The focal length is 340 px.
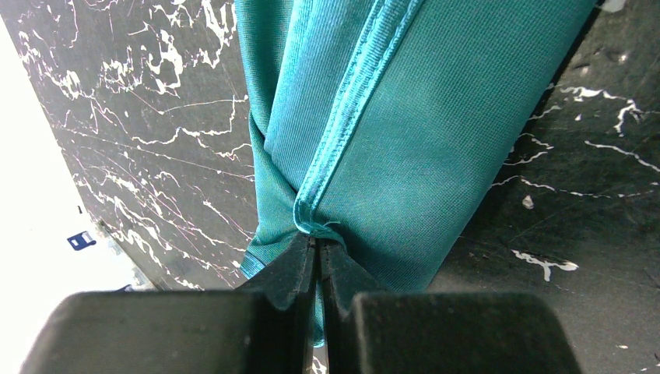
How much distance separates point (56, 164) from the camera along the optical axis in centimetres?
47.2

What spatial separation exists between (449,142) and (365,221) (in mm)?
39

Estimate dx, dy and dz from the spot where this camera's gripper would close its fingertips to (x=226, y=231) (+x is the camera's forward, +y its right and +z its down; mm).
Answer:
(73, -62, 9)

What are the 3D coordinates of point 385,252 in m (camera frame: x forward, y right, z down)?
(0.118, 0.022, 0.022)

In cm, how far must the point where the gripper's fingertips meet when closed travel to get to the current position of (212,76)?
9.4

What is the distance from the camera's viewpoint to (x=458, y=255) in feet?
0.379

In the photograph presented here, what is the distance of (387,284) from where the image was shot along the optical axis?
0.404ft

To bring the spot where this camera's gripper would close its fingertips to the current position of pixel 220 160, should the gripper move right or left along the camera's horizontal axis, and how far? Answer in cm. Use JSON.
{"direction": "left", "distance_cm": 5.7}

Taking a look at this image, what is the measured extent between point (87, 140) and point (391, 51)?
0.376 metres

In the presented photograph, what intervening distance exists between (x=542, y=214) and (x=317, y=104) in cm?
7.5

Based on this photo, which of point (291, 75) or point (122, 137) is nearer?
point (291, 75)

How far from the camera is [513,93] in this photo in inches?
3.26

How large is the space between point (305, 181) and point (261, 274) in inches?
1.66

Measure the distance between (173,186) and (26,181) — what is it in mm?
354

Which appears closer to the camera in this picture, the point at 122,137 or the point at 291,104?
the point at 291,104

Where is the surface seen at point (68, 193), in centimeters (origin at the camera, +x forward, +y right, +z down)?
(49.0, -37.6, 0.5)

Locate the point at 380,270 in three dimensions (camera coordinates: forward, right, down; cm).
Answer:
(12.2, 2.0, 2.9)

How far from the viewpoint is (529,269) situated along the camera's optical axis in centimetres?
10.2

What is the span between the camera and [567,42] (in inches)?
2.94

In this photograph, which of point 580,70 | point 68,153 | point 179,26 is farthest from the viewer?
point 68,153

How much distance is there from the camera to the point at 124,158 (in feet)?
0.980

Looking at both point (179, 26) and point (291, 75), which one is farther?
point (179, 26)

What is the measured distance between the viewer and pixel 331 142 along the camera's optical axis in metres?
0.110

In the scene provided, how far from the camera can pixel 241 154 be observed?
177 millimetres

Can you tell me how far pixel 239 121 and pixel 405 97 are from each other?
0.098m

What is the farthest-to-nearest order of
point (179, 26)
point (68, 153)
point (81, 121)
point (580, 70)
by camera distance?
1. point (68, 153)
2. point (81, 121)
3. point (179, 26)
4. point (580, 70)

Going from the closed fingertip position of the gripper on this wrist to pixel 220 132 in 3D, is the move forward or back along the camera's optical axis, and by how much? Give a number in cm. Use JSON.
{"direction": "forward", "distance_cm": 3.3}
